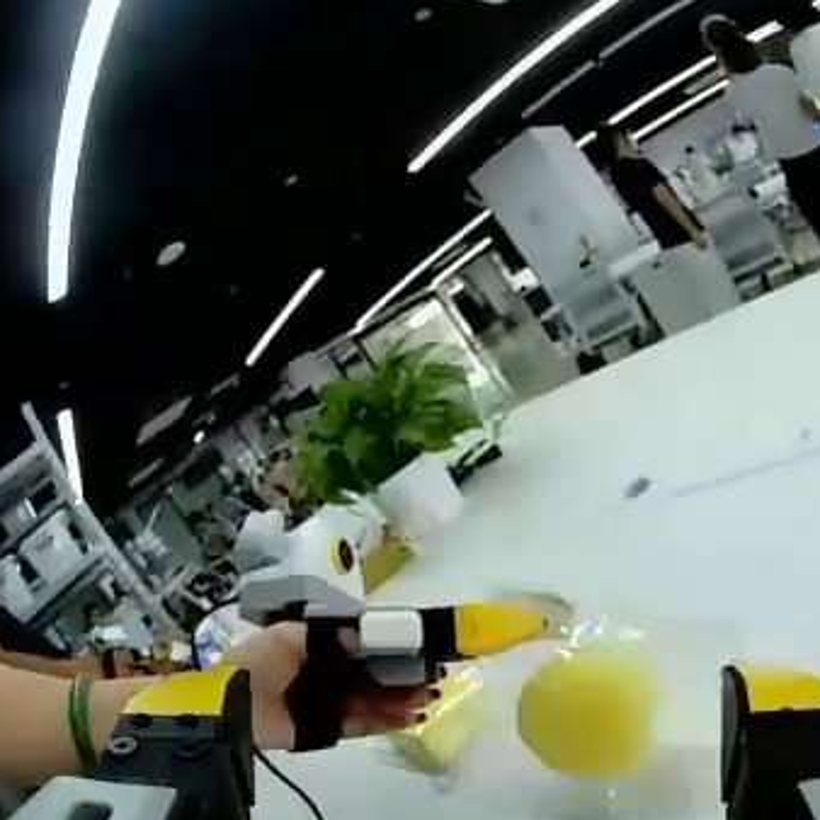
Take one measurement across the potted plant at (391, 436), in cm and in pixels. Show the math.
Physical size ≈ 28.5 cm
Endpoints: (370, 495), (425, 345)
Size in the image = √((425 - 370)² + (495 - 345)²) = 160 px
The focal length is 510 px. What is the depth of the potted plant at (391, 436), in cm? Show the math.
Depth = focal length · physical size / size in the image = 510 · 28.5 / 160 = 90.8 cm
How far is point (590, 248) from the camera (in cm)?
491.9
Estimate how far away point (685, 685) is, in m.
0.300
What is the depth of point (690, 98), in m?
4.626
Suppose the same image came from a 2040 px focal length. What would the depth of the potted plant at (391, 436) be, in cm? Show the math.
Depth = focal length · physical size / size in the image = 2040 · 28.5 / 160 = 363.4 cm
